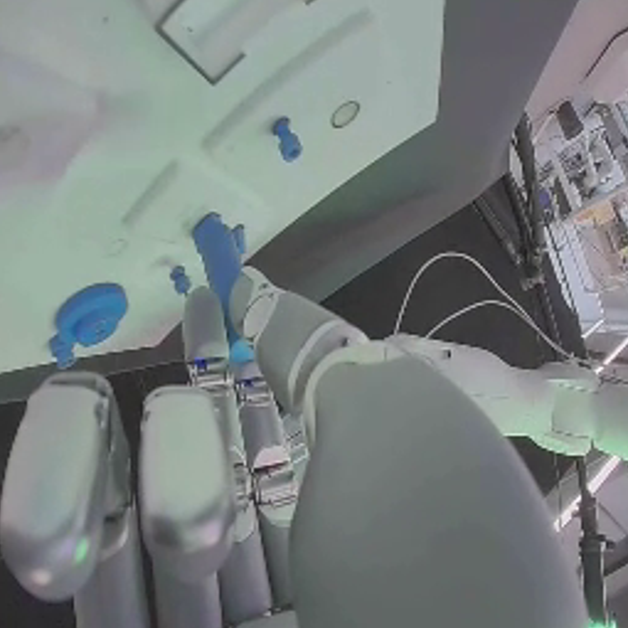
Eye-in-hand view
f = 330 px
<question>What depth would a depth sensor at the camera report for the spot at pixel (604, 434)? [mm] Tell me briefly.</question>
<answer>The camera is 349 mm from the spot at pixel (604, 434).</answer>
<question>Find the distance between the spot at pixel (476, 225) and the camera. [mm] Tell me briefly.</question>
<answer>It's 721 mm away.</answer>
<question>Find the distance between the spot at pixel (163, 264) and the camera. [mm] Tell me briefly.</question>
<answer>It's roughly 272 mm from the lens.</answer>
<question>Give me the range from the camera to the spot at pixel (400, 72). [mm] Tell me briefly.</question>
<answer>Somewhere near 224 mm.</answer>
<question>How far off is the spot at pixel (131, 148) from whoever took this picture? [mm] Tell me briefly.</question>
<answer>Roughly 160 mm.</answer>
